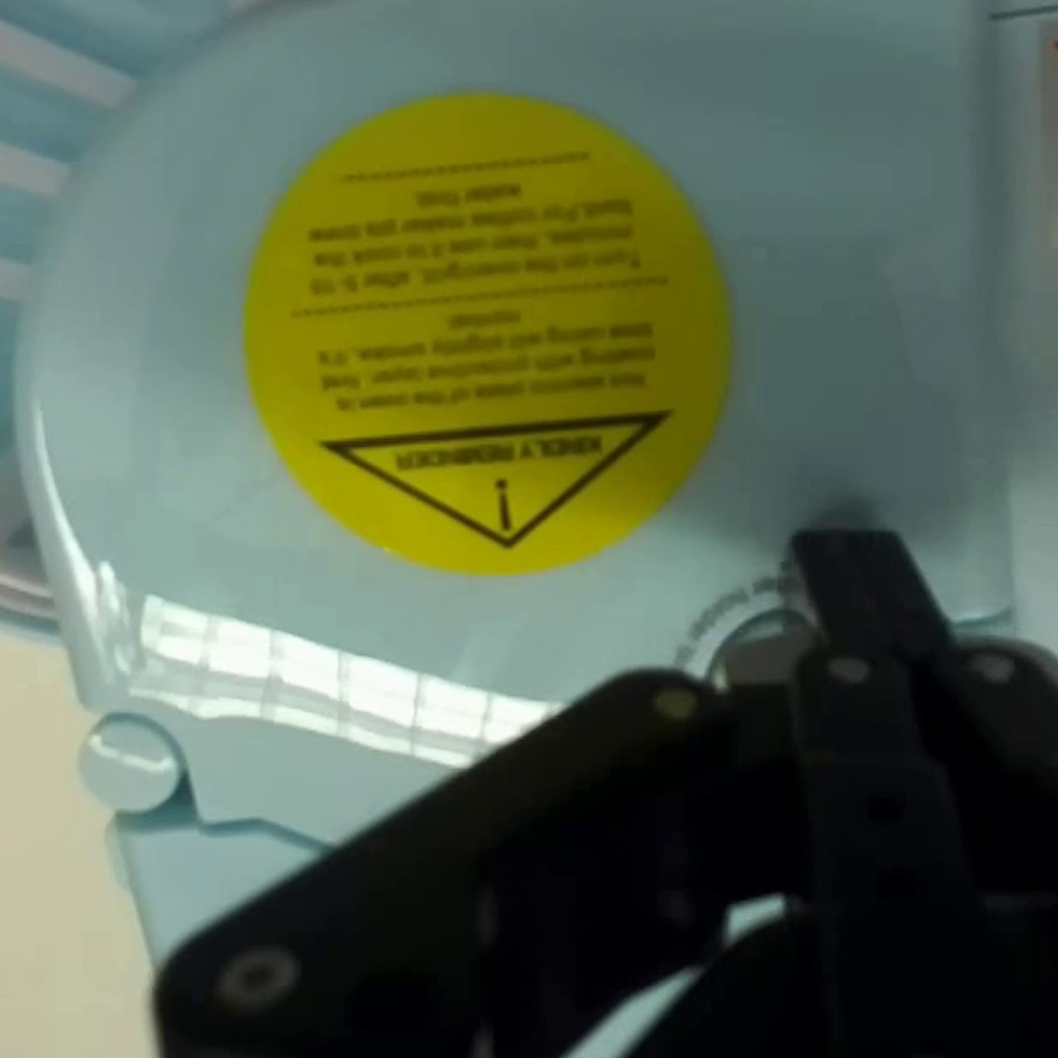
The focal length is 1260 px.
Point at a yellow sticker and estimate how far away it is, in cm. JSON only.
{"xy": [492, 334], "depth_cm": 16.4}
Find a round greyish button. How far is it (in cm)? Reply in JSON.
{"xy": [757, 647], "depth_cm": 17.4}
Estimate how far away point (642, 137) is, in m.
0.157
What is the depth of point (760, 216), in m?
0.161
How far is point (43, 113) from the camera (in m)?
0.200
